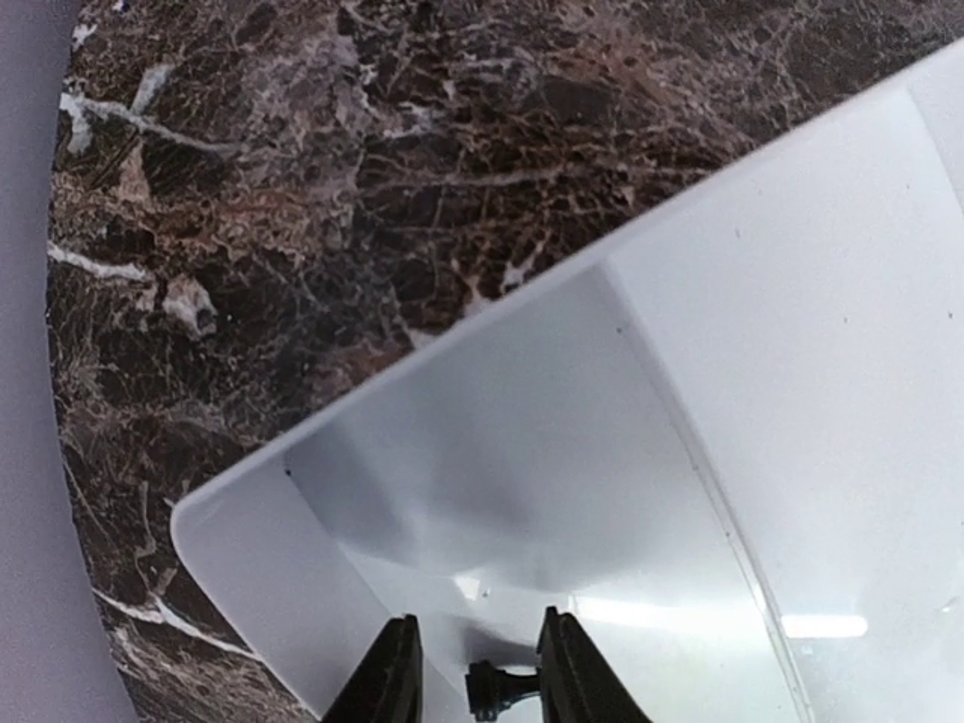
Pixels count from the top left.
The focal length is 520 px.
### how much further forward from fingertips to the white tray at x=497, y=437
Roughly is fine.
about 0.02 m

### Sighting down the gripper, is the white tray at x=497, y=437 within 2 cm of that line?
no

